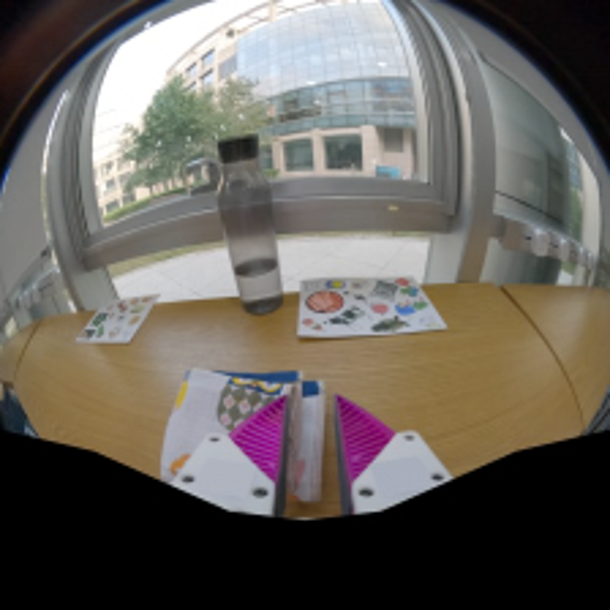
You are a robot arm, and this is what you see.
1. Compare the depth of the surface at column 428, row 475 and the surface at column 121, row 382; which is closer to the camera?
The surface at column 428, row 475
2. what is distance of the surface at column 344, row 374 to the camera
I need it in centimeters.
25.1 cm
3. Give the depth of the surface at column 382, row 219 relative to the camera. I need it in centimeters.
38.1 cm
4. How far off is the surface at column 344, row 374 from the surface at column 268, row 319? I need it in centimeters.
14.3 cm
5. Please tell me the depth of the surface at column 298, row 363 as seen from the camera. I need it in centimeters.
26.9 cm
6. From the viewpoint of this shot, is the surface at column 268, row 319 under 80 cm away? Reply YES or NO.
YES
7. Distance from camera to the surface at column 162, row 333: does it exceed 60 cm? Reply YES or NO.
NO
